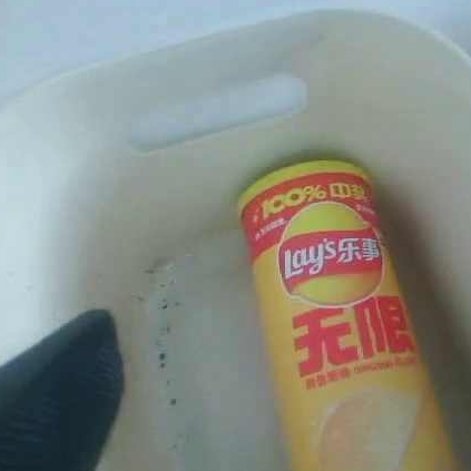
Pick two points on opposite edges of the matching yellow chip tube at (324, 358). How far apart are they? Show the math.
Actual span ≈ 6.0 cm
Opposite edges: (275, 372), (413, 335)
Apparent span = √((413 - 275)² + (372 - 335)²) = 143 px
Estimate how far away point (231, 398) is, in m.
0.282
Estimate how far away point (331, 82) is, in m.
0.227
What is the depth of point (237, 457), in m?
0.271
